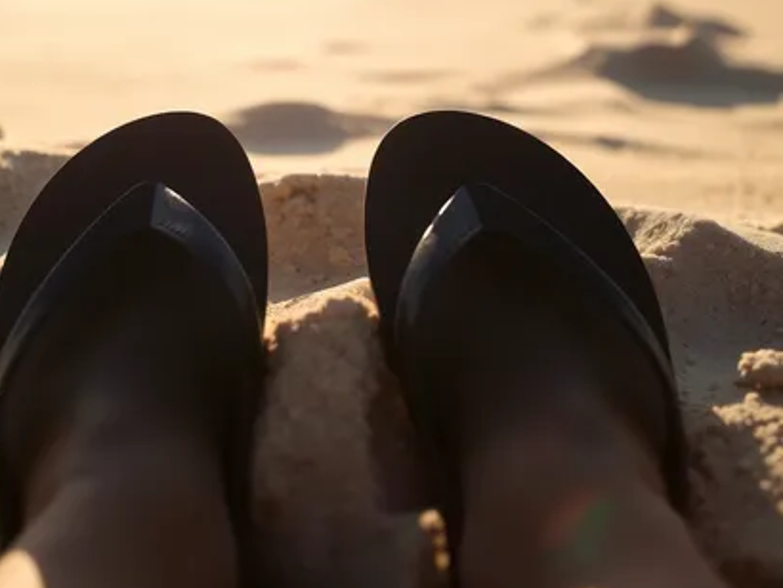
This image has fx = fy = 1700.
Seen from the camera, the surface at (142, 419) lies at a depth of 52 centimetres.
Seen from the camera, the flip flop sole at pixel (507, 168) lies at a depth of 60 centimetres.
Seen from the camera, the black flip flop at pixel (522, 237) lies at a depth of 56 centimetres.
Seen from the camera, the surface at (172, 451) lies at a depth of 51 centimetres.
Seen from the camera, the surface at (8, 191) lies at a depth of 71 centimetres.
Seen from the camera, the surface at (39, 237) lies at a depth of 59 centimetres.
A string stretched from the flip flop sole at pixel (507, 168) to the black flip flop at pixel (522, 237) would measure 5 centimetres.
